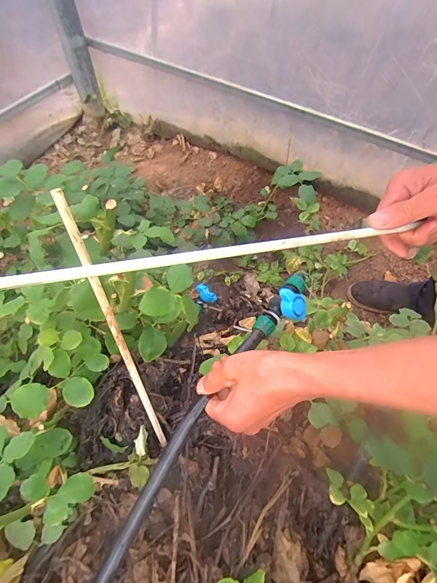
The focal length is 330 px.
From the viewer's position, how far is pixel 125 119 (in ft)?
3.79

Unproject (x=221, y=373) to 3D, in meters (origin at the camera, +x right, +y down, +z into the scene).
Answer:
(0.003, 0.081, 0.333)

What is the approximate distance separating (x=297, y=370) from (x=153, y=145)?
3.537 feet

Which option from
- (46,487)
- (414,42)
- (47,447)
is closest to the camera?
(46,487)

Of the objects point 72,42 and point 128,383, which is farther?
point 72,42

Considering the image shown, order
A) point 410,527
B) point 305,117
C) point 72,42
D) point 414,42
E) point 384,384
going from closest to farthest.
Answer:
1. point 384,384
2. point 410,527
3. point 305,117
4. point 72,42
5. point 414,42

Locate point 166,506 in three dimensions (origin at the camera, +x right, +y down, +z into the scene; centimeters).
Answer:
(-6.3, 25.8, 40.6)

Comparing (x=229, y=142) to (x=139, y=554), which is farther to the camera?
(x=229, y=142)

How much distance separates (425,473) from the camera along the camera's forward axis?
0.34m

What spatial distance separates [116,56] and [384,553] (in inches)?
52.99

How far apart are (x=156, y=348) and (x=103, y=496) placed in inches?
7.17

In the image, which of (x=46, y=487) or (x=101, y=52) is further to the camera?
(x=101, y=52)

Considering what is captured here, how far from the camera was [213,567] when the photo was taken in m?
0.35

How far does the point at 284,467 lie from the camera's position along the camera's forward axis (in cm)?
45.8

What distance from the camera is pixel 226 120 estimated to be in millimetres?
1007

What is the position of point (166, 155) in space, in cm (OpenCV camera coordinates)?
(-18.1, -47.6, 113.7)

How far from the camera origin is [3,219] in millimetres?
508

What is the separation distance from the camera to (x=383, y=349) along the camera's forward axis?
275 millimetres

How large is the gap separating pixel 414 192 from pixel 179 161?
94.5cm

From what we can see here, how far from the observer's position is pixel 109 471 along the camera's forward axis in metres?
0.42

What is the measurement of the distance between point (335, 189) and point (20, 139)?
0.99 meters

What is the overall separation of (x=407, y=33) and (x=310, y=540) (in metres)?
2.08

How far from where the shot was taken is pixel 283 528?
0.39 m
